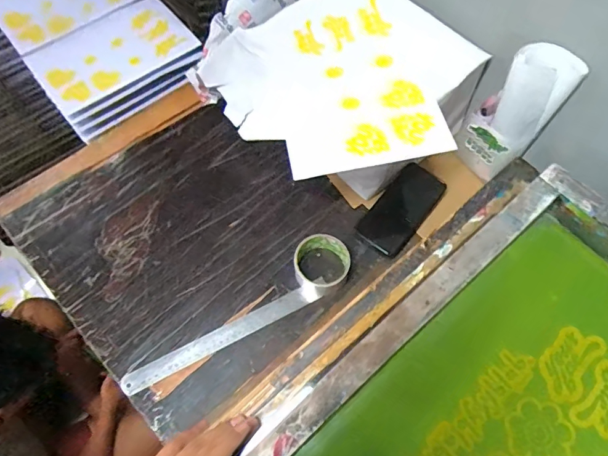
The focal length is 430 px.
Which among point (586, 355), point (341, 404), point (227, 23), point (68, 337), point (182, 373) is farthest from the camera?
point (68, 337)

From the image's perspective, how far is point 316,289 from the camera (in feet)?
2.128

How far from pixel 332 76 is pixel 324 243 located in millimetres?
251

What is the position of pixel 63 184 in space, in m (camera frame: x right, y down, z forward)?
(-0.402, -0.070, 0.743)

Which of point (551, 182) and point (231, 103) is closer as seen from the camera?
point (551, 182)

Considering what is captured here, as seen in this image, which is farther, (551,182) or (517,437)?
(551,182)

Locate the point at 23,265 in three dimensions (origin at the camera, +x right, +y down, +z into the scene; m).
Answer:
(-1.023, 0.142, 1.602)

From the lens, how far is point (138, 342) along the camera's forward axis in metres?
0.625

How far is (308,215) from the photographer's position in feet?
2.343

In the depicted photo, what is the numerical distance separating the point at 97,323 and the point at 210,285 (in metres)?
0.172

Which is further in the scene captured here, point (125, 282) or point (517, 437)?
point (125, 282)

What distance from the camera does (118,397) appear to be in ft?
3.679

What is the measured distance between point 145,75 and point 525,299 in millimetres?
902

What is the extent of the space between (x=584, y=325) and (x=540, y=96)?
0.304m

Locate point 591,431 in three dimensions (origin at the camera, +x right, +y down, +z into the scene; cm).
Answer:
(30.0, 21.3, 42.0)

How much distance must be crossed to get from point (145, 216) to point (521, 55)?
23.59 inches

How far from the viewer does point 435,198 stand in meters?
0.705

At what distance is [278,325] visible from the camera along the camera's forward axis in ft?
2.088

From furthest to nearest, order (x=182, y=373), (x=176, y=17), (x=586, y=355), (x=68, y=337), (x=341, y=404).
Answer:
1. (x=68, y=337)
2. (x=176, y=17)
3. (x=182, y=373)
4. (x=586, y=355)
5. (x=341, y=404)

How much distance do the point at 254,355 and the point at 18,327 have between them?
0.533 meters

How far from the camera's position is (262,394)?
0.453 m

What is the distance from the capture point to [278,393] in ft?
1.490

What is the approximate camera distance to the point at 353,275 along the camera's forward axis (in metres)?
0.662
